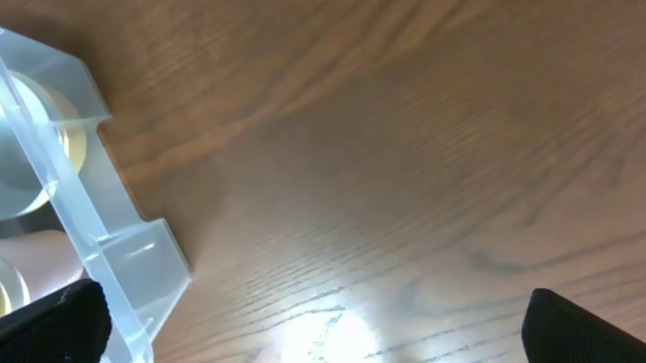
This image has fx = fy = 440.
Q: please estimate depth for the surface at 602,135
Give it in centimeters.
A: It's roughly 36.0 cm from the lens.
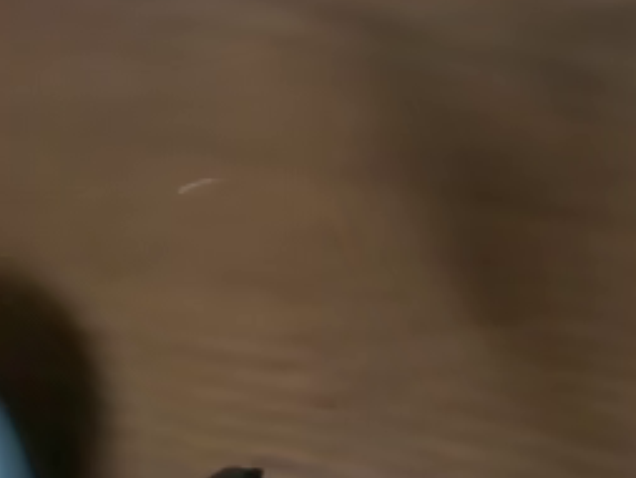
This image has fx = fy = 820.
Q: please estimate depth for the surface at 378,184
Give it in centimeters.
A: It's roughly 38.7 cm from the lens.
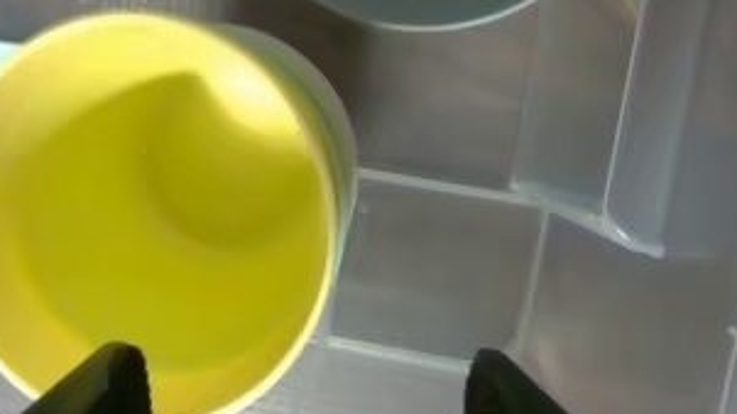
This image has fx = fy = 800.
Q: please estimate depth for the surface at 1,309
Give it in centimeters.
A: It's roughly 15.6 cm from the lens.
